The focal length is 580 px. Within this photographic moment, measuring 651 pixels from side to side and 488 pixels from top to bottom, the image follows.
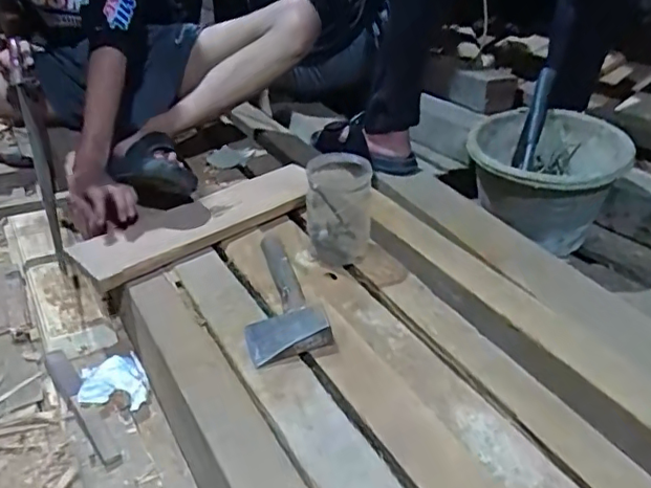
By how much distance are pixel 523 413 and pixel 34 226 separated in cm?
100.5

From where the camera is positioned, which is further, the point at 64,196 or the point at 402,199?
the point at 402,199

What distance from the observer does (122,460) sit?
739mm

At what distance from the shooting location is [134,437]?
785 mm

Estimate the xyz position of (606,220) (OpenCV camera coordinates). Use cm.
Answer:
(55.1, -4.6, 117.6)

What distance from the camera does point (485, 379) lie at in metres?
0.733

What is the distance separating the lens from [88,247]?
898mm

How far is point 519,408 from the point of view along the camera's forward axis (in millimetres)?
691

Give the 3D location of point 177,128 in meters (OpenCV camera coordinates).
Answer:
(-0.277, -0.217, 1.082)

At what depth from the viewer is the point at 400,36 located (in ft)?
3.886

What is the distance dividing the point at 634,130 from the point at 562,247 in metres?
0.548

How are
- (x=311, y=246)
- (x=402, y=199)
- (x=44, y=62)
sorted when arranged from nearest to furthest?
1. (x=311, y=246)
2. (x=402, y=199)
3. (x=44, y=62)

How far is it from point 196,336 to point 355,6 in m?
1.012

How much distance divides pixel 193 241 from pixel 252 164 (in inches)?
15.37

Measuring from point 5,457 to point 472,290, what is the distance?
2.201ft

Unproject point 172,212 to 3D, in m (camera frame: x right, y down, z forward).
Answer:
(-0.270, -0.056, 1.017)

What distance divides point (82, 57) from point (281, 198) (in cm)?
65.8

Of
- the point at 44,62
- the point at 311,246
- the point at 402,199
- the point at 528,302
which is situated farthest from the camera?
the point at 44,62

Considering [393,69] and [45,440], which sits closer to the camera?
[45,440]

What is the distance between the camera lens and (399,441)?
2.100ft

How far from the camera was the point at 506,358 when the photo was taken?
0.746 meters

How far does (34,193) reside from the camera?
126.6 cm

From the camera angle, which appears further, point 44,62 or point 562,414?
point 44,62
